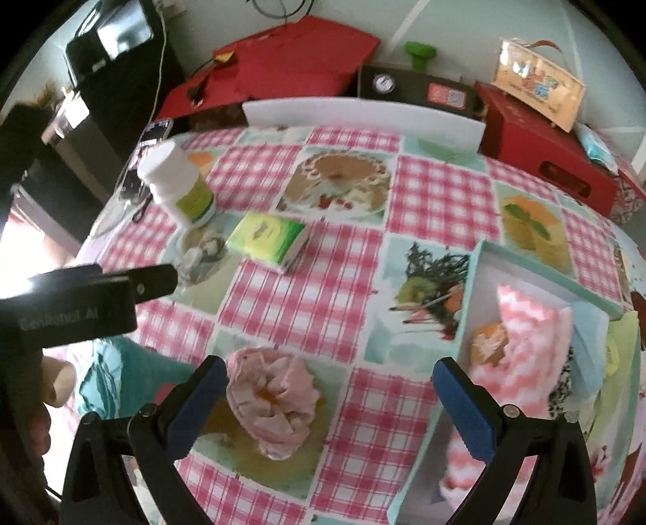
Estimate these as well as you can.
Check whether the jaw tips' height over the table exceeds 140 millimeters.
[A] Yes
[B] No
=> B
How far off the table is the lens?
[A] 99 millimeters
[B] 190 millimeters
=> B
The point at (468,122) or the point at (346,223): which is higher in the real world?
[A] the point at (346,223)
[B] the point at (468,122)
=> B
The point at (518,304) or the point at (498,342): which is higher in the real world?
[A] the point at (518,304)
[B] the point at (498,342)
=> A
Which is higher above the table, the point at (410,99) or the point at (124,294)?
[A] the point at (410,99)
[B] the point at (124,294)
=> B
